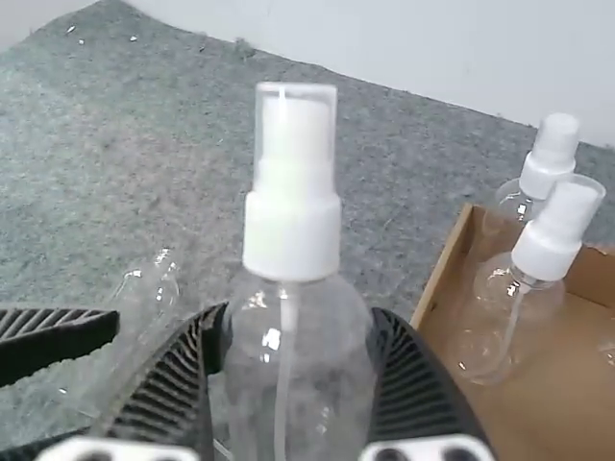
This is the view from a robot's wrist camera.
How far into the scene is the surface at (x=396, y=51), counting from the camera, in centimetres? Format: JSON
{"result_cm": 43.1}
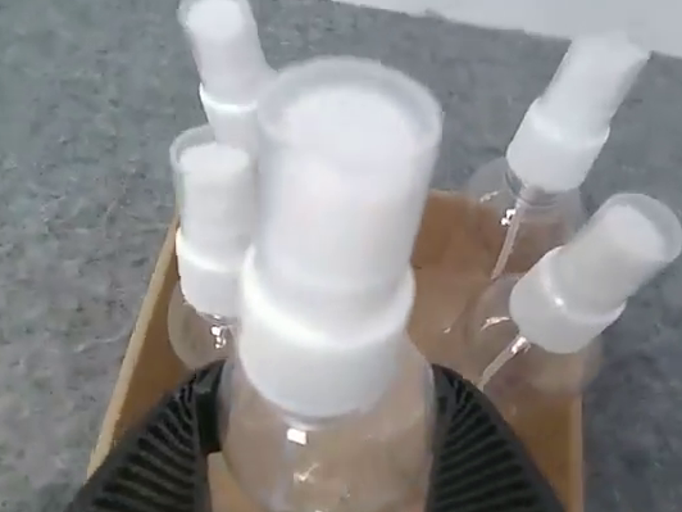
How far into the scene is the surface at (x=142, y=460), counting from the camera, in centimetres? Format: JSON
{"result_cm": 9.3}
